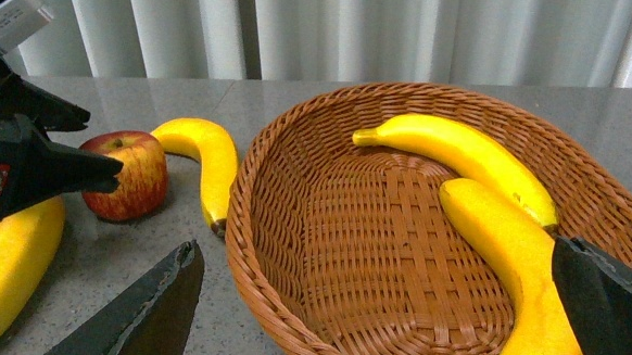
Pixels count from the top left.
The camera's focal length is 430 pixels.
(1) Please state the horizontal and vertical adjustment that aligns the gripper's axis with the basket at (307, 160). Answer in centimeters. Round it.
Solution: left: 3 cm, then down: 13 cm
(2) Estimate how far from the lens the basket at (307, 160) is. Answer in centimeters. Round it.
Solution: about 39 cm
